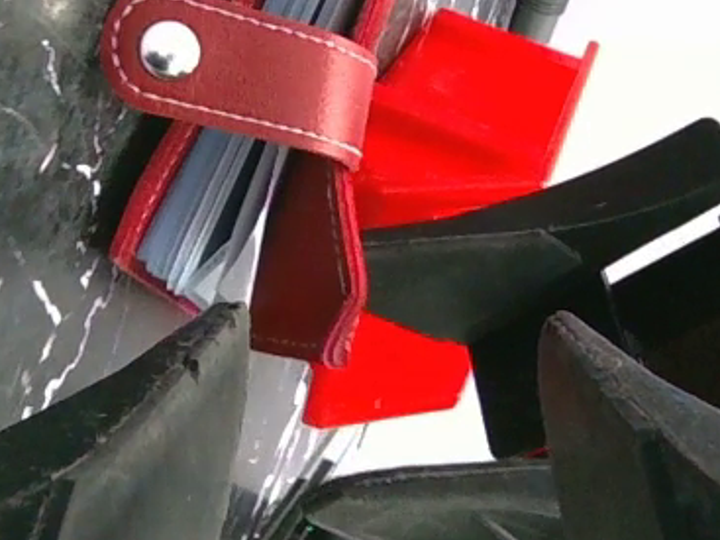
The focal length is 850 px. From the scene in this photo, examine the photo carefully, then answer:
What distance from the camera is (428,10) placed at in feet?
1.266

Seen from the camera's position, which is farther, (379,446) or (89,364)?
(379,446)

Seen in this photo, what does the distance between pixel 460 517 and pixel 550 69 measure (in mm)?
238

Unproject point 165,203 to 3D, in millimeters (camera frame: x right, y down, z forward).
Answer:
(-38, -13, 169)

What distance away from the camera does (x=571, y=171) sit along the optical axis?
79.9cm

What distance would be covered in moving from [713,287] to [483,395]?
2.90 inches

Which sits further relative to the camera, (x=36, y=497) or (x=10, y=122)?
(x=10, y=122)

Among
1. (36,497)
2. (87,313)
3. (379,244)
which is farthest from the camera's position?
(379,244)

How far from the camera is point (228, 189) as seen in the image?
17.8 cm

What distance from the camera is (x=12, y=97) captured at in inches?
4.82

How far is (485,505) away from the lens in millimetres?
179

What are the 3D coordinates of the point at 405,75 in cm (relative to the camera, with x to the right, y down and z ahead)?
(1.9, -8.2, 35.2)

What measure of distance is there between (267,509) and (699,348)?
349 millimetres

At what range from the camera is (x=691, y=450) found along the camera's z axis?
8.2 centimetres

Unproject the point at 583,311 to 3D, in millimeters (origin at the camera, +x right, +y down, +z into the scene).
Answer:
(64, 12, 242)

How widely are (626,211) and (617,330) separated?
3.7 cm

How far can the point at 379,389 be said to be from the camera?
0.347 m

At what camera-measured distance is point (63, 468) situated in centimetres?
8.0

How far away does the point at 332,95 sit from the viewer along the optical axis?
15.2cm

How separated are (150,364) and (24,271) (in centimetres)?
4.4

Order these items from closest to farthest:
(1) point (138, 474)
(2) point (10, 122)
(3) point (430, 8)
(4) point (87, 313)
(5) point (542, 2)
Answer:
(1) point (138, 474)
(2) point (10, 122)
(4) point (87, 313)
(3) point (430, 8)
(5) point (542, 2)

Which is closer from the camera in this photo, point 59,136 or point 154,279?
point 59,136

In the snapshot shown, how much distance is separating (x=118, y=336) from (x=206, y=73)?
7.7 centimetres
